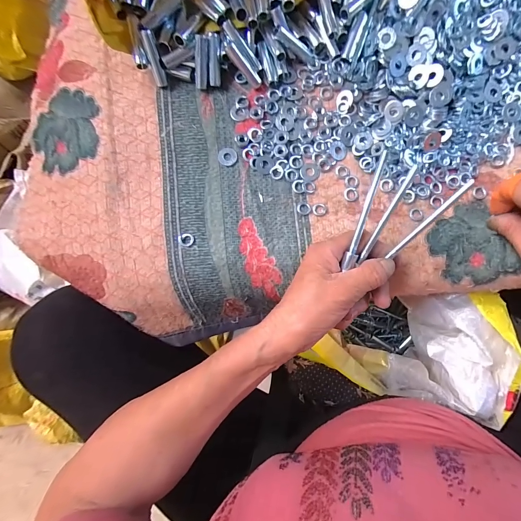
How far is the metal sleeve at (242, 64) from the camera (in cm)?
28.3
